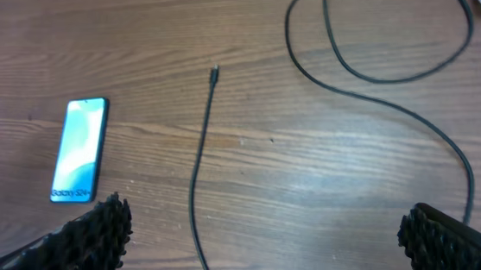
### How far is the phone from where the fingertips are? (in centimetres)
43cm.

